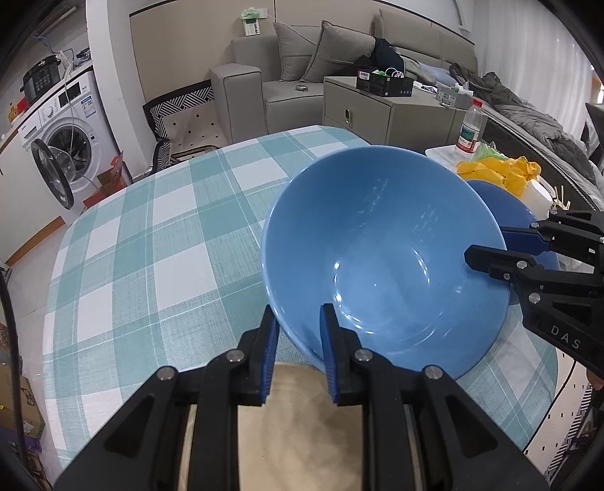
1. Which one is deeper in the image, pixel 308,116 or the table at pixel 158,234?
pixel 308,116
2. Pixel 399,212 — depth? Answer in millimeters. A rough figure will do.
192
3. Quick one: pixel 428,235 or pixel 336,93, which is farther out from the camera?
pixel 336,93
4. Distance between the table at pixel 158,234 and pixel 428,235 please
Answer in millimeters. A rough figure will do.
337
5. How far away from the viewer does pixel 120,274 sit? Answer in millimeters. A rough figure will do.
248
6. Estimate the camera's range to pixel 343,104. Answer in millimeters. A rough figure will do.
758
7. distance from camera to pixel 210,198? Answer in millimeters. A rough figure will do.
334
